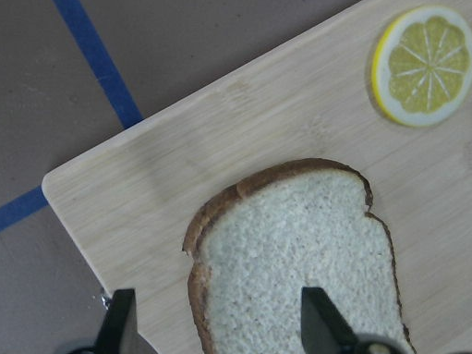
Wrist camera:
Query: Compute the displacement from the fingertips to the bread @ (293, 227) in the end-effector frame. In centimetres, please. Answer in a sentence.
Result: That's 3.8cm right, 1.9cm up and 4.3cm forward.
